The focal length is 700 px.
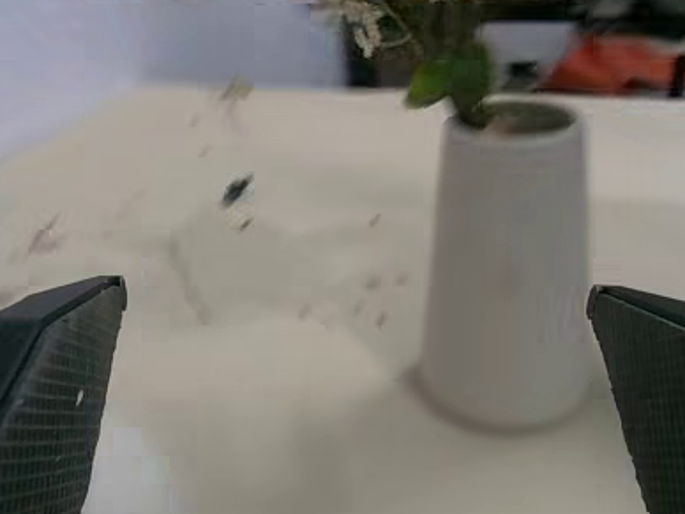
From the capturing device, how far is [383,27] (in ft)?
0.81

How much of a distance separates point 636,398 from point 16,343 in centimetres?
7.6

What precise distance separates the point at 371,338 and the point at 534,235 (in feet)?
0.46

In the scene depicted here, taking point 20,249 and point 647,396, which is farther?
point 20,249

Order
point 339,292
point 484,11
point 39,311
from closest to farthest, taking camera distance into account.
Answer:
point 39,311 < point 484,11 < point 339,292

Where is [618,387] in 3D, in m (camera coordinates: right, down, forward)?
(0.038, 0.018, 0.099)

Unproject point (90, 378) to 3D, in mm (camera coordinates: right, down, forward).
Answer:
(-32, 16, 87)

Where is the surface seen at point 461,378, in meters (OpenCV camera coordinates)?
(0.053, 0.055, 0.318)

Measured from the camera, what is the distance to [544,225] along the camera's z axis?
282 millimetres

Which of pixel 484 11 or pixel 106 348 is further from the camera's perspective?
pixel 484 11

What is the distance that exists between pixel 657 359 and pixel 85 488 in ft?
0.23

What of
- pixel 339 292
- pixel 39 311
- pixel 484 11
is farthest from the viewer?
pixel 339 292

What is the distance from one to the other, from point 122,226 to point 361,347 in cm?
26.0

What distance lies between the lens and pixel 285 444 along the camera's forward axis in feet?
1.07

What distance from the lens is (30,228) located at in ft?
1.87

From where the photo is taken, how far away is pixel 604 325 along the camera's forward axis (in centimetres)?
10.3

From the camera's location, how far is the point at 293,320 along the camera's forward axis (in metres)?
0.42

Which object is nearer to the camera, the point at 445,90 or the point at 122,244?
the point at 445,90

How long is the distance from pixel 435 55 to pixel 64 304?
8.06 inches

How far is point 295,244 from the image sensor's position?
505mm

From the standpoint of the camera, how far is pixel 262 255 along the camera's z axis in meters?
0.49

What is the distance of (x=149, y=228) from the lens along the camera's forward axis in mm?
546

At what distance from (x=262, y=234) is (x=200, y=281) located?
0.249ft
